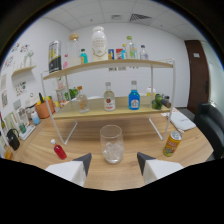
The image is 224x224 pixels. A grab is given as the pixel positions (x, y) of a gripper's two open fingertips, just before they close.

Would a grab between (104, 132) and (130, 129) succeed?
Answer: No

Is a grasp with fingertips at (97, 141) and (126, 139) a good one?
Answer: Yes

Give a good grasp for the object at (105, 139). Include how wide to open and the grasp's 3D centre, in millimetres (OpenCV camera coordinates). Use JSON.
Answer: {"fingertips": [[97, 140], [125, 137]], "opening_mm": 85, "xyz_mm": [-1, 79, 251]}

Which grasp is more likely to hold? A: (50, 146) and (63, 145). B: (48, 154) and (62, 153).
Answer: A

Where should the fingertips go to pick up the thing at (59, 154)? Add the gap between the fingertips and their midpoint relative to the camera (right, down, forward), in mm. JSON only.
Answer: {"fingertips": [[50, 149], [62, 144]], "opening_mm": 59, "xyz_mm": [-215, 134, 269]}

